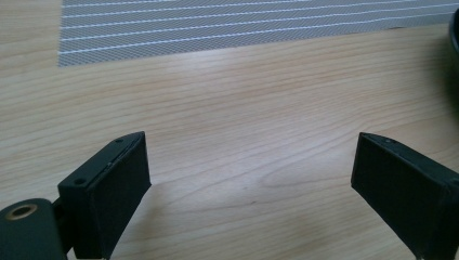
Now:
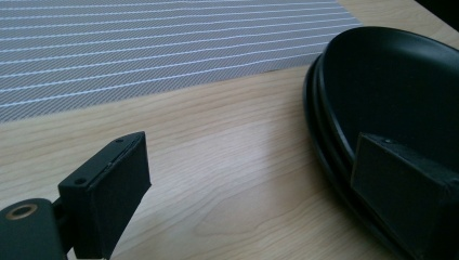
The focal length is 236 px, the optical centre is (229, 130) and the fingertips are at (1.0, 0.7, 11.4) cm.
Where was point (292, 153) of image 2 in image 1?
[433, 101]
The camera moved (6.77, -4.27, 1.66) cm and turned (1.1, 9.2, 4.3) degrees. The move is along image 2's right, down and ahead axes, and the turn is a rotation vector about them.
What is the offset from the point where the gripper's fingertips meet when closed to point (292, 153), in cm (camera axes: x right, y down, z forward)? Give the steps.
Same point in image 1: (433, 101)
Lens distortion: small
Without the rotation = (433, 101) rotated by (-1.1, -9.2, -4.3) degrees = (372, 96)
Shift in x = 372 - 292 = 80 px
Pixels from centre = 372 - 229 = 143 px
Depth = (focal length · move right - pixels from centre · move ahead) / shift = (236 · 6.77 - 143 · 1.66) / 80 = (1597.72 - 237.38) / 80 = 1360.34 / 80 = 17.0 cm
Right of the camera = (x - centre x) · depth / focal length = (292 - 229) · 17.0 / 236 = 4.5 cm
Down from the camera = (y - centre y) · depth / focal length = (153 - 130) · 17.0 / 236 = 1.7 cm
Offset = (right, down, depth) - fingertips = (4.5, 1.7, 17.0) - (1.0, 0.7, 11.4) = (3.5, 1.0, 5.6) cm
Between the fingers? no
